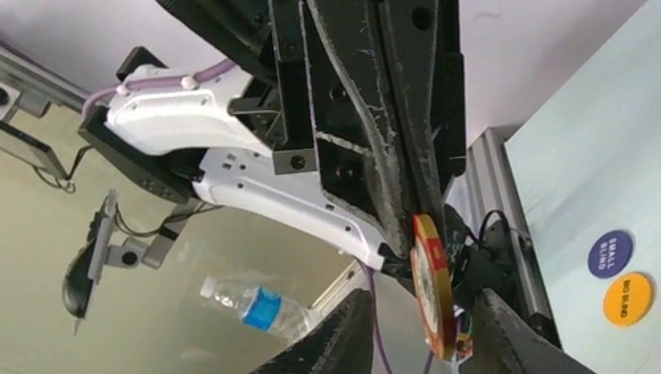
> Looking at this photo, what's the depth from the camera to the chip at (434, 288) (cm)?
Roughly 14 cm.
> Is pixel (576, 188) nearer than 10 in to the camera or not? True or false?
False.
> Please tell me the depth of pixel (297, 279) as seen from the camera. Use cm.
Roughly 105 cm.
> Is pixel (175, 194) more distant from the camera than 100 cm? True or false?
False.
